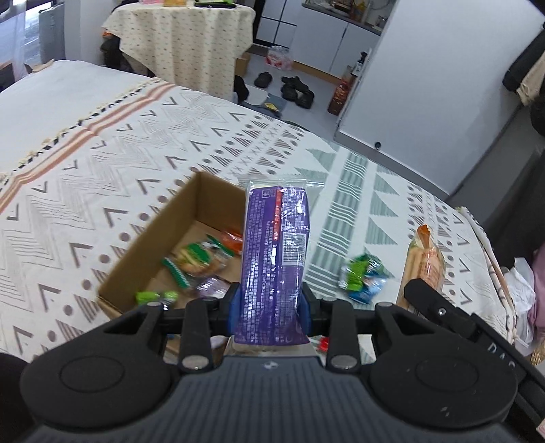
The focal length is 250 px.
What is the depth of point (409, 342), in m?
0.062
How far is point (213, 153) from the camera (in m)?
0.489
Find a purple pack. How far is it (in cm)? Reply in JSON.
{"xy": [277, 211], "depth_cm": 14.2}
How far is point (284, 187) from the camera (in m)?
0.146
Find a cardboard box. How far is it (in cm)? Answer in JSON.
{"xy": [208, 205], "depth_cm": 33.1}
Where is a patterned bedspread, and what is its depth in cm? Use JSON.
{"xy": [80, 199], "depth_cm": 33.4}
